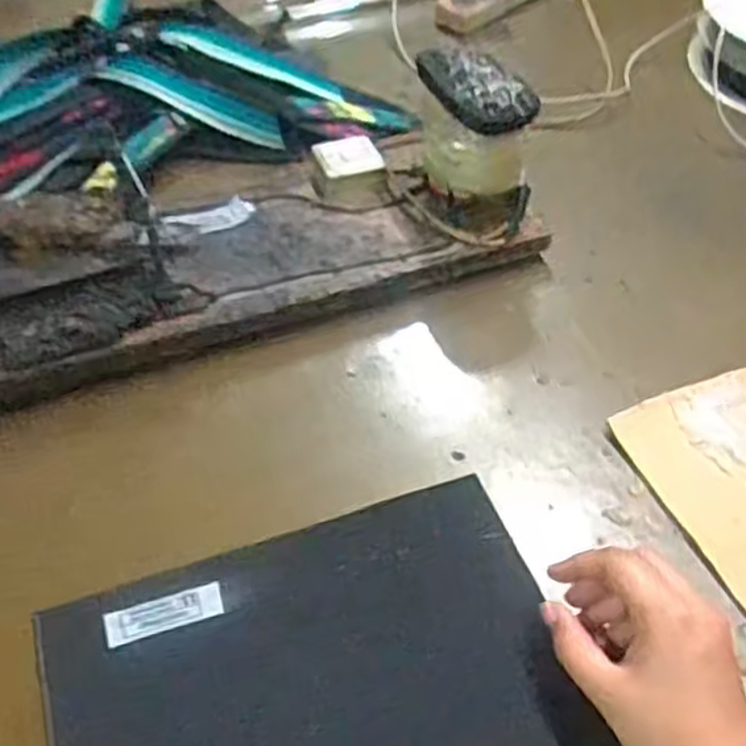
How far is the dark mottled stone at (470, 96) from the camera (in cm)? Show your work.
Opposite edges: (419, 51), (526, 127)
True size ~ 8.9 cm
Apparent size = sqrt((526 - 419)**2 + (127 - 51)**2) = 131 px
Focal length ~ 840 px
Depth = focal length * true size / apparent size = 840 * 8.9 / 131 = 57.1 cm
